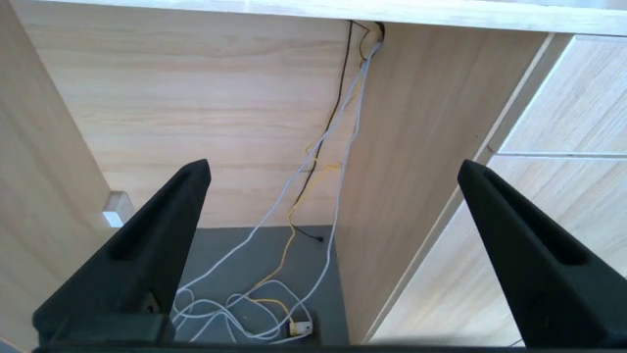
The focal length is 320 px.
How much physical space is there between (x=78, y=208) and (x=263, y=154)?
48.4 cm

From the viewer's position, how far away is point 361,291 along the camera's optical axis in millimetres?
847

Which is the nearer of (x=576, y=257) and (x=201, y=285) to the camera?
(x=576, y=257)

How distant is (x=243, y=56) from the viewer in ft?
2.380

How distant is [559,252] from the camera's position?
0.295 feet

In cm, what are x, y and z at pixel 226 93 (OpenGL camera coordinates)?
(-21.2, 23.1, -78.7)

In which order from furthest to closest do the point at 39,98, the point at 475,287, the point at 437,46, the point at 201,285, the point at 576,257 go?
the point at 201,285
the point at 39,98
the point at 475,287
the point at 437,46
the point at 576,257

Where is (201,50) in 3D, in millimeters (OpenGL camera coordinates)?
(-248, 305, -709)

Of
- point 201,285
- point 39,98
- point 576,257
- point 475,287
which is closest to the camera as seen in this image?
point 576,257

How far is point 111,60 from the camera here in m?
0.702

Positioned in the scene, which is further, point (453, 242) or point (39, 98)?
point (39, 98)

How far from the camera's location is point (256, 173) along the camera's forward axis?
985mm

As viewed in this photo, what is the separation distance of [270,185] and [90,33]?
0.585 m

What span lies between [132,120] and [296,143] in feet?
1.390

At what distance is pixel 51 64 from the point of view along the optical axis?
692 millimetres

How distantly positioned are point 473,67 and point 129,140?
2.725 feet

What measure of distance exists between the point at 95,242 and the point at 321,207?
2.212 feet

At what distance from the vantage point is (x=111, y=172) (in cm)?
93.2

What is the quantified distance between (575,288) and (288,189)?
3.242ft

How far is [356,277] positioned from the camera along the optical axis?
2.914ft

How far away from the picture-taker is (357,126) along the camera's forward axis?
0.850 meters

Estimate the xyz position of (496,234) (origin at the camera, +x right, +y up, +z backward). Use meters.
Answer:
(0.060, -0.015, -0.106)

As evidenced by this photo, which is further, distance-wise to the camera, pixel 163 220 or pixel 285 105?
pixel 285 105
